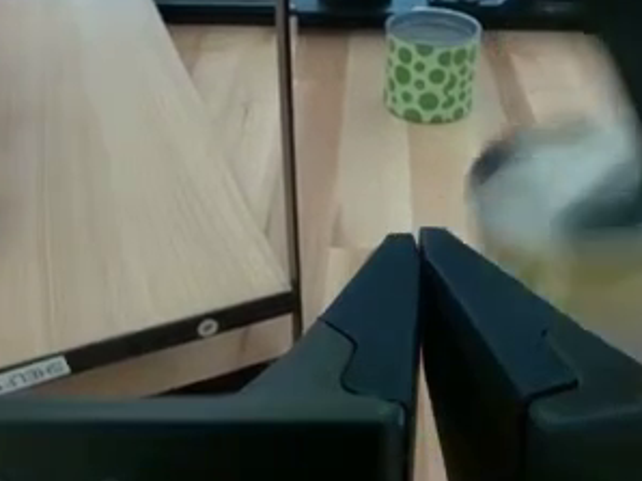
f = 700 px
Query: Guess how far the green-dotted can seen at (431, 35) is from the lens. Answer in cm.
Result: approximately 46.4 cm
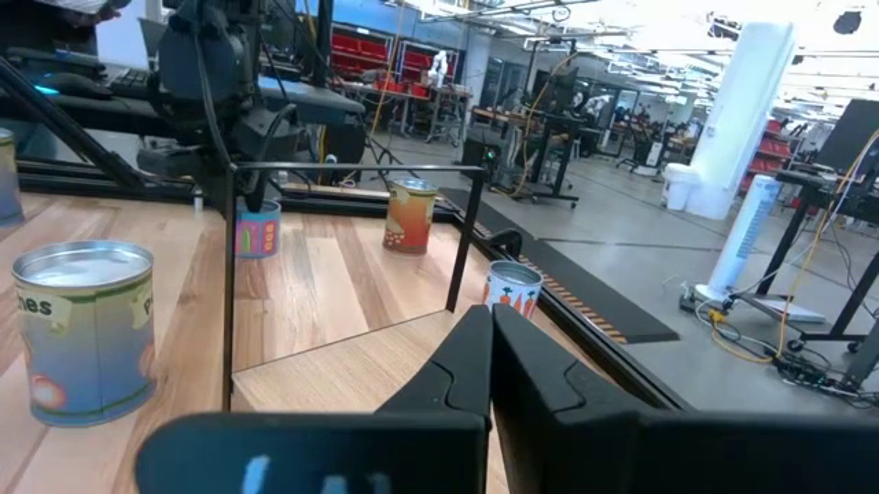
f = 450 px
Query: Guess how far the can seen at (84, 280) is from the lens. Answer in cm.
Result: approximately 25.8 cm
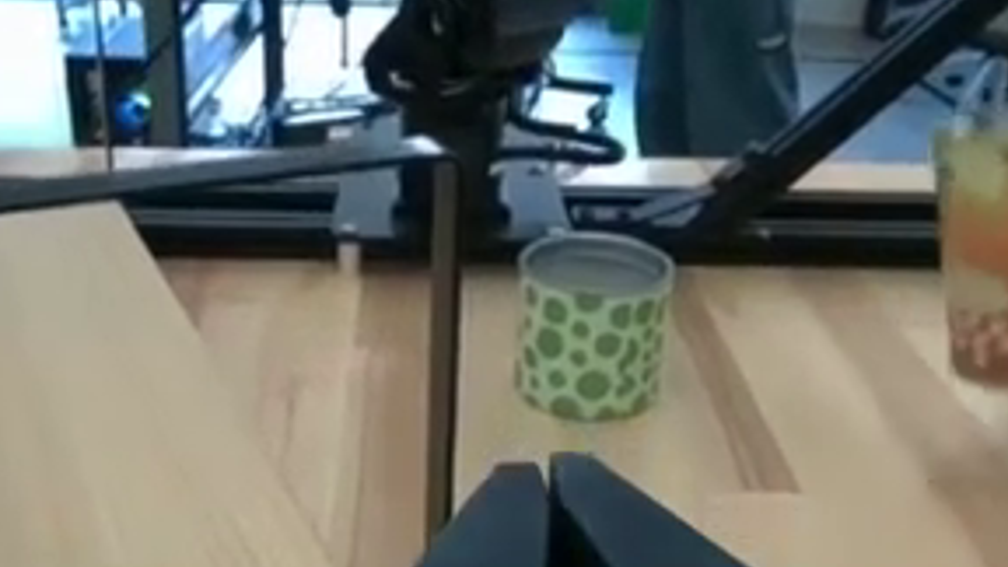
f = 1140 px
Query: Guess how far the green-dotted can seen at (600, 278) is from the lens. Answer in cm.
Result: approximately 46.4 cm
